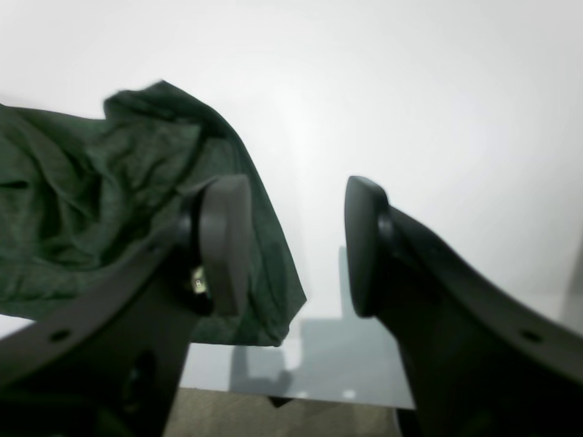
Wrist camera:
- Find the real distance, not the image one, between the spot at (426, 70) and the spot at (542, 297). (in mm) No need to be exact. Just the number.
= 180
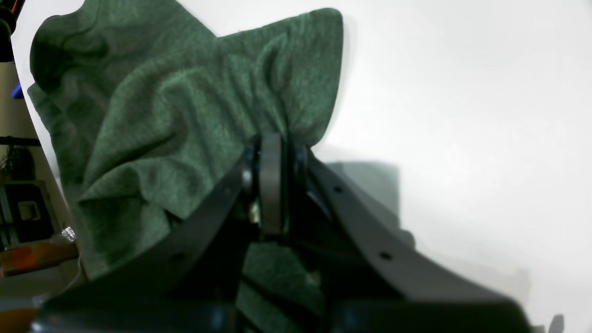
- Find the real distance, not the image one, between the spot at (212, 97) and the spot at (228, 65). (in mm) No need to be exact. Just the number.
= 19
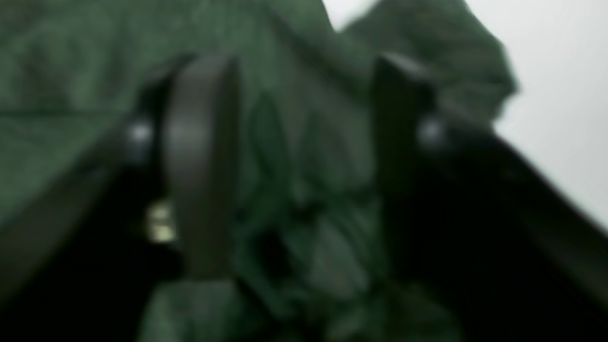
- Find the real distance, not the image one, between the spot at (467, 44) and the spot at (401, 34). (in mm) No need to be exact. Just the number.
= 24
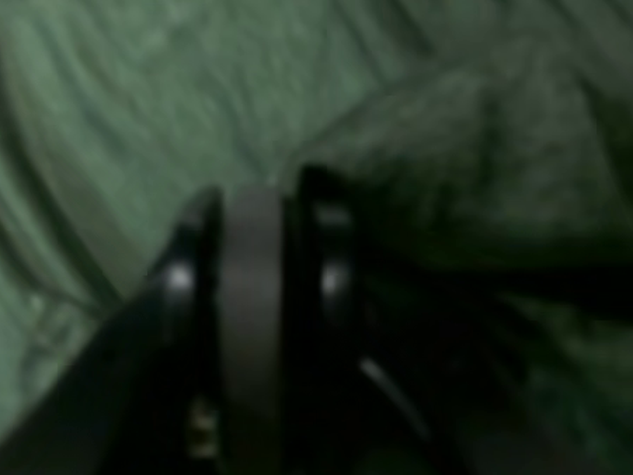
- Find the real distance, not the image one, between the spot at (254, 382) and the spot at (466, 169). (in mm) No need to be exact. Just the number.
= 54
